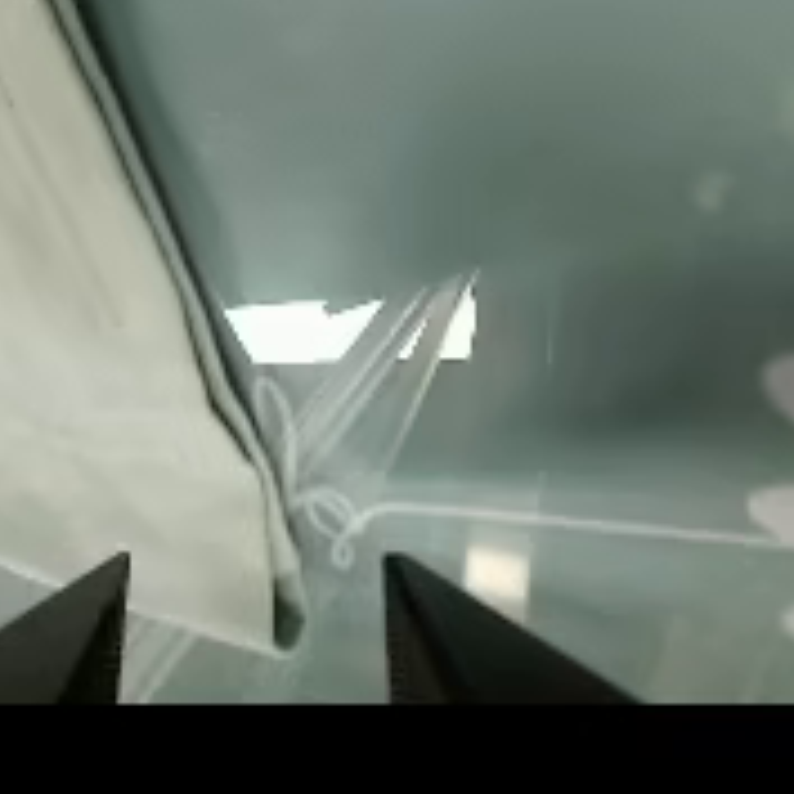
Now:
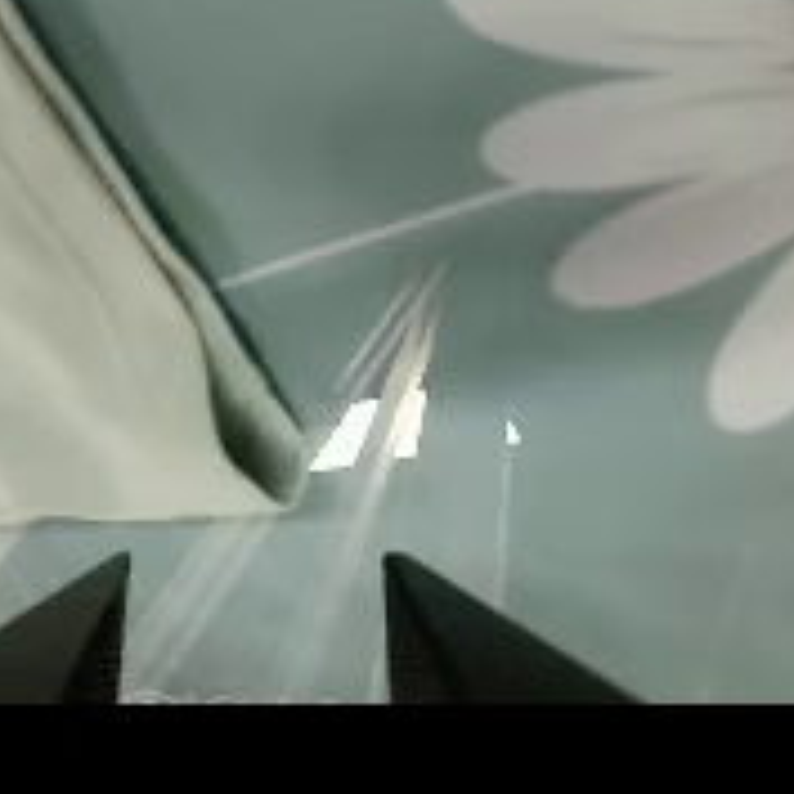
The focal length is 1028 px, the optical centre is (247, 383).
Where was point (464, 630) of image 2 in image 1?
on the gripper
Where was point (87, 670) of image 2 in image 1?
on the gripper
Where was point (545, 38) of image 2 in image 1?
out of view
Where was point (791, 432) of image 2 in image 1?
out of view
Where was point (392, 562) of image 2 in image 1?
on the gripper
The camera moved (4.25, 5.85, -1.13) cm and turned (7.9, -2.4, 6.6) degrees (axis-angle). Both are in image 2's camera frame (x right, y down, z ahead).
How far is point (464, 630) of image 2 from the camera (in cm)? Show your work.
Same point in image 1: it moves with the camera, so can't triangulate
Depth by eye ≈ 15.6 cm
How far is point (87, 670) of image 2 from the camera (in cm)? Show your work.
Same point in image 1: it moves with the camera, so can't triangulate
Depth by eye ≈ 16.1 cm
